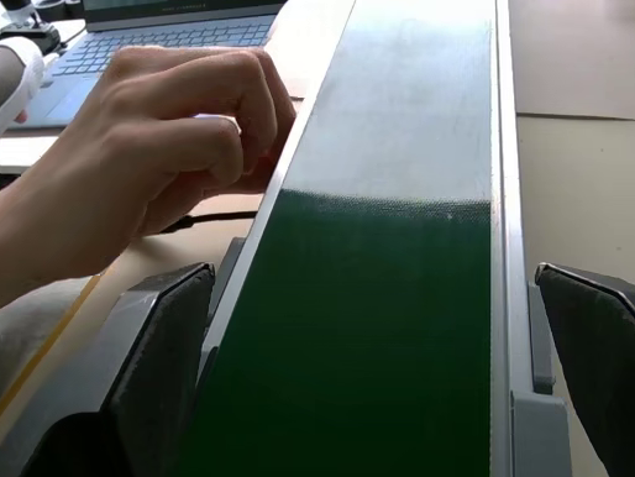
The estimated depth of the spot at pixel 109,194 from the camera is nineteen centimetres.
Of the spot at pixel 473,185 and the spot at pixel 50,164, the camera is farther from the spot at pixel 50,164.
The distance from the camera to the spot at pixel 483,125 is twenty centimetres.
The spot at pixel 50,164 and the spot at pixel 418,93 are sixteen centimetres apart.
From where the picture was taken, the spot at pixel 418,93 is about twenty-two centimetres away.
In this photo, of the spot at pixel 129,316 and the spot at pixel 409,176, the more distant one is the spot at pixel 409,176.
